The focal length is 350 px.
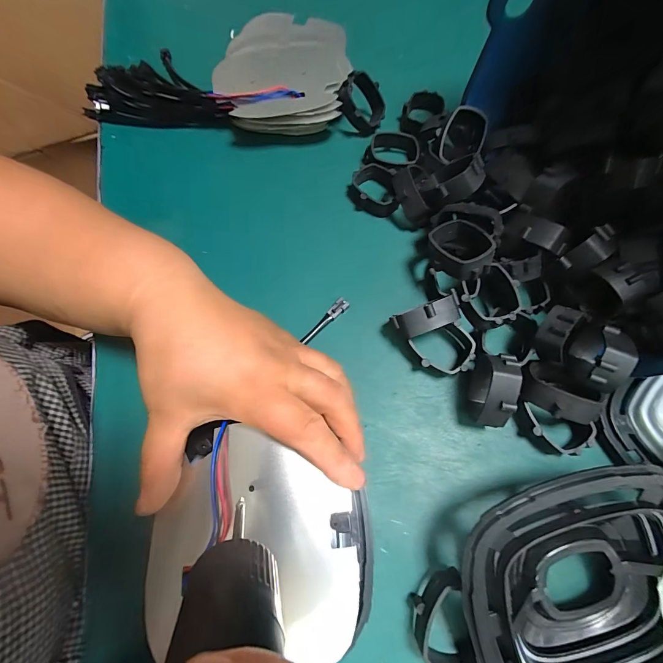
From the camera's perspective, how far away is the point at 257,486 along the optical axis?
19.5 centimetres

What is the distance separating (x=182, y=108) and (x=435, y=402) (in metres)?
0.38

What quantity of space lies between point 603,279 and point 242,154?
1.115 ft

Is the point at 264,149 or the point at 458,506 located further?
the point at 264,149

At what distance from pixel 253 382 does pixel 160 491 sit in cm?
8.1

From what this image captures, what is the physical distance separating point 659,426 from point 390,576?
0.21 metres

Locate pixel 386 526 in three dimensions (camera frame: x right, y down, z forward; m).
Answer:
(0.036, 0.129, 0.228)

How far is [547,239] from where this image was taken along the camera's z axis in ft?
0.84

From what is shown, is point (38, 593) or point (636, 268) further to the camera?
point (636, 268)

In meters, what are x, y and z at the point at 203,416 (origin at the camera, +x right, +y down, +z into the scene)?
(-0.073, 0.048, 0.198)

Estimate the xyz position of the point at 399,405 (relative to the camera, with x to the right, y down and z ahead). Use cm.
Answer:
(5.0, 5.5, 25.7)

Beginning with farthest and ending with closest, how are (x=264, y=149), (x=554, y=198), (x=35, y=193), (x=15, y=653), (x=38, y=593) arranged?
(x=264, y=149) → (x=554, y=198) → (x=35, y=193) → (x=38, y=593) → (x=15, y=653)

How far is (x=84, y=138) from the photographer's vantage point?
2.372 ft

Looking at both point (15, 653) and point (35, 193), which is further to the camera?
point (35, 193)

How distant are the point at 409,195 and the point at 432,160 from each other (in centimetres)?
4.5

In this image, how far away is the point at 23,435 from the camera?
205 mm

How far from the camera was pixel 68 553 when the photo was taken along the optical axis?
0.22 m

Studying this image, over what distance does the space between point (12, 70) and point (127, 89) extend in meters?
0.47

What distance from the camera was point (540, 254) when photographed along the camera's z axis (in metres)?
0.26

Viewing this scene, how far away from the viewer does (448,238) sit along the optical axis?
0.28m

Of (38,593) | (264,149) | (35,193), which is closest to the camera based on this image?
(38,593)

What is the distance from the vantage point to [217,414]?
0.643 ft

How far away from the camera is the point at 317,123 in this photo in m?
0.33
